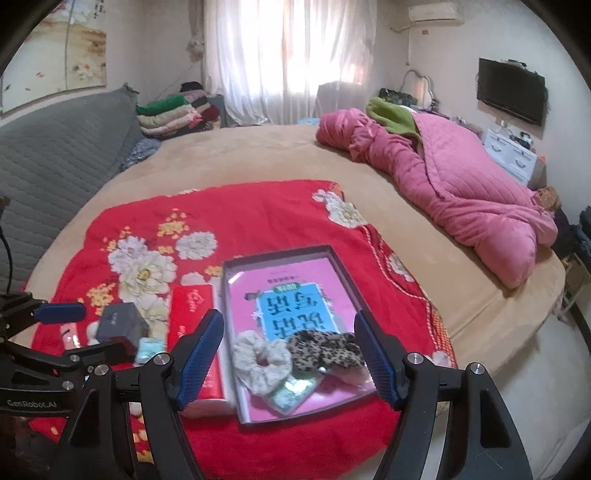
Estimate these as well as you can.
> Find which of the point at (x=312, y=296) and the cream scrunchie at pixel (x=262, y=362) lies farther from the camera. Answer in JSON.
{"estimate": "point at (x=312, y=296)"}
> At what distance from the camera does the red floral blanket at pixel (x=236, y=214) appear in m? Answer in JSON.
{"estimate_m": 0.615}
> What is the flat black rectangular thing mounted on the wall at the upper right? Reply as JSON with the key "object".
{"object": "television"}
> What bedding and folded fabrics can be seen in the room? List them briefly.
Pink quilt, green blanket, red floral cloth, beige bed sheet, stack of folded textiles
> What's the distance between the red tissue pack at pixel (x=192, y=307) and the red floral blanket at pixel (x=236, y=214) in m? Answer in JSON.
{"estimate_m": 0.372}
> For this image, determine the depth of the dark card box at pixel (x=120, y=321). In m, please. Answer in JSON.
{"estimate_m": 0.286}
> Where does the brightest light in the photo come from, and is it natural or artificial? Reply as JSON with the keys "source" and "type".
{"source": "curtained window at the back", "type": "natural"}
